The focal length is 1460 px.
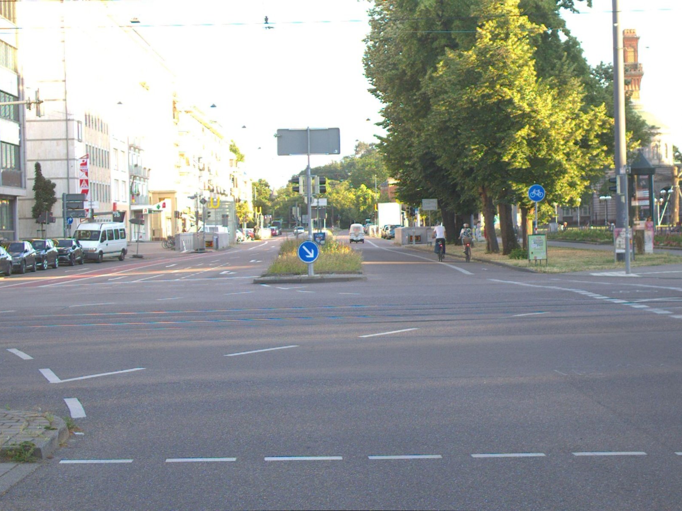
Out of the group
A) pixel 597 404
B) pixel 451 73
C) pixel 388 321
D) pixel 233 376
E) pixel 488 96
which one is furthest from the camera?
pixel 451 73

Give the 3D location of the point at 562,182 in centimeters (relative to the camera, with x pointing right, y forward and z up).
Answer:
(889, 5865, 290)

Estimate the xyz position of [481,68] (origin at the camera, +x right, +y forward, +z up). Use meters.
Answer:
(5.88, 61.42, 7.82)

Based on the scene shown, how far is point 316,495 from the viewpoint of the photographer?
8648mm

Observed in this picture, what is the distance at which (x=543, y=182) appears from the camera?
60213mm

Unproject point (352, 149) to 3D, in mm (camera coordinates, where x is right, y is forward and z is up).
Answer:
(376, 46148, 3322)

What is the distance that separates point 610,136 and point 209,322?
40439 mm

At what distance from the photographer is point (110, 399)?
1358 centimetres

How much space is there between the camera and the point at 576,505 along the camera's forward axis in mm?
8406

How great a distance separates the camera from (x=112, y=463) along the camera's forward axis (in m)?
9.93

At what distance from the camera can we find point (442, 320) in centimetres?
2287

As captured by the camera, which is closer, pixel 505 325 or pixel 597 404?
pixel 597 404

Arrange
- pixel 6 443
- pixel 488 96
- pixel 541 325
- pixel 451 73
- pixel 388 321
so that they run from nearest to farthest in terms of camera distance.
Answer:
pixel 6 443, pixel 541 325, pixel 388 321, pixel 488 96, pixel 451 73

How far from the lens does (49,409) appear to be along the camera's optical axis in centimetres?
1298

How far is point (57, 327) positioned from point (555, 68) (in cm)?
4775

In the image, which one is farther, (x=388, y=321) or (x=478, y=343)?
(x=388, y=321)

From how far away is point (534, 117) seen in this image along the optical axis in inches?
2244

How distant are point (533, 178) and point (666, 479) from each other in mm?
51117

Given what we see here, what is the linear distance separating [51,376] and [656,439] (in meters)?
7.28

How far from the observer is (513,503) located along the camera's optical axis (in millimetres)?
8439

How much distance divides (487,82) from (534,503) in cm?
5226

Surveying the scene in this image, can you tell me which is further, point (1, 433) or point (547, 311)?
point (547, 311)

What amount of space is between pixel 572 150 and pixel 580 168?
1.03m
